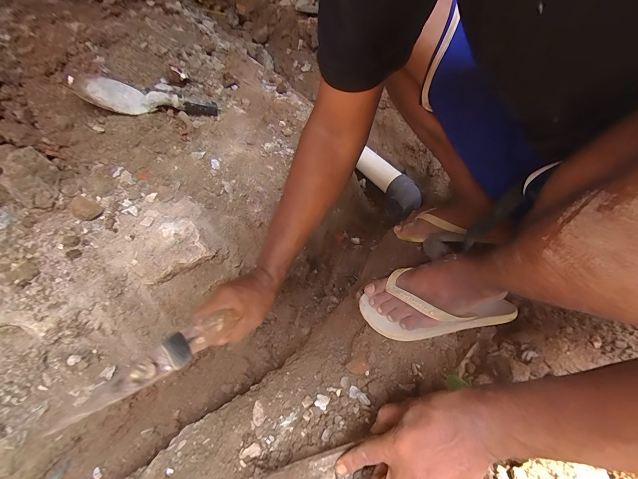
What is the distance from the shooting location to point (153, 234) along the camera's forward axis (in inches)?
20.46

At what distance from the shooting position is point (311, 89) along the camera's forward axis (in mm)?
1248

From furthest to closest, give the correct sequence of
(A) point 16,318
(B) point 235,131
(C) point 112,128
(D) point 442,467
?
1. (B) point 235,131
2. (C) point 112,128
3. (A) point 16,318
4. (D) point 442,467

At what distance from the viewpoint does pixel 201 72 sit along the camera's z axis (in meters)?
0.792

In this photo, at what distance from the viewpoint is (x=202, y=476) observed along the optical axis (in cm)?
38.4

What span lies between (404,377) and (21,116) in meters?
0.858

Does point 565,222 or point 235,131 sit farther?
point 235,131

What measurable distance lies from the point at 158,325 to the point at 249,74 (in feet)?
2.653

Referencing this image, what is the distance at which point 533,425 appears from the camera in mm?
234

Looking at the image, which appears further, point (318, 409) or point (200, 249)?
point (200, 249)

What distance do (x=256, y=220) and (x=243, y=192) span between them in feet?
0.226

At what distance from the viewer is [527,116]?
1.030 ft

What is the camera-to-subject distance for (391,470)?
0.916ft

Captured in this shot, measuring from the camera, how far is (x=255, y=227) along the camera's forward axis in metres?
0.628

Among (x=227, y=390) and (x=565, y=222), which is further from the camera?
(x=227, y=390)

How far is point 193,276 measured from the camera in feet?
1.840

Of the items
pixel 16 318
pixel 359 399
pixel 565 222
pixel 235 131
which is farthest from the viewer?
pixel 235 131

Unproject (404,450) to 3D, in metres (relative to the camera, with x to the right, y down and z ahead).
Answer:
(0.081, 0.201, 0.267)

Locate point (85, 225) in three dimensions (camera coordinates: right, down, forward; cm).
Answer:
(-42.2, -2.6, 50.7)

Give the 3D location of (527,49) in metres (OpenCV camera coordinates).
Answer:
(0.224, -0.204, 0.301)

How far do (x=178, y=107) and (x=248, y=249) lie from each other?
1.222 ft

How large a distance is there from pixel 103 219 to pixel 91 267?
3.56 inches

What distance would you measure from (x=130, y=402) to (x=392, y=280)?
0.553 metres
